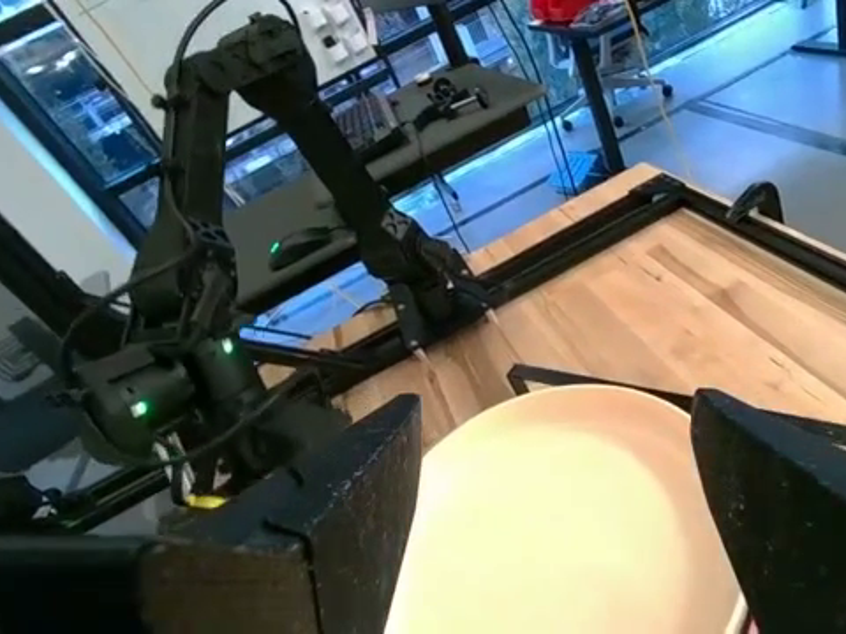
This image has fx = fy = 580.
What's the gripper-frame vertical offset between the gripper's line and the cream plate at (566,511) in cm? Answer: Down: 14 centimeters
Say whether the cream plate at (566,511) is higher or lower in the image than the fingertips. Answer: Lower
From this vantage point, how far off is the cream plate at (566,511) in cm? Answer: Roughly 29 centimeters
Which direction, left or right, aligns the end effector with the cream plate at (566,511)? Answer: Right
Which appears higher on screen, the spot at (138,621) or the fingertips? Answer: The fingertips
